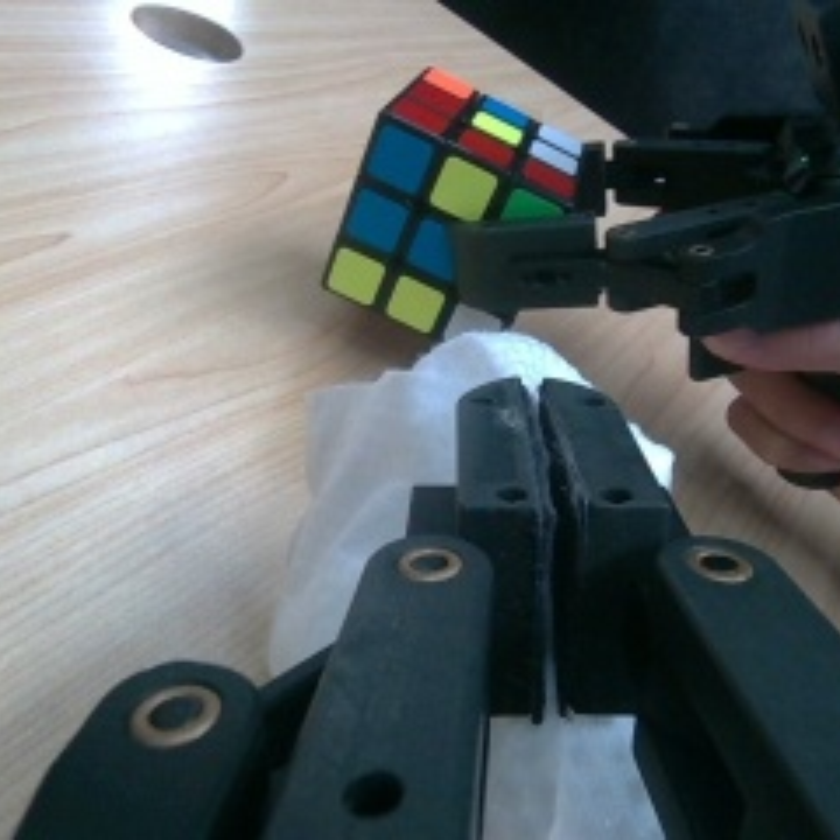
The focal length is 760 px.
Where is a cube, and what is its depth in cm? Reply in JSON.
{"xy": [467, 162], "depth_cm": 19.5}
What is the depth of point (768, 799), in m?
0.050
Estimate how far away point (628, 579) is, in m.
0.079
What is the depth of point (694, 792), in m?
0.068
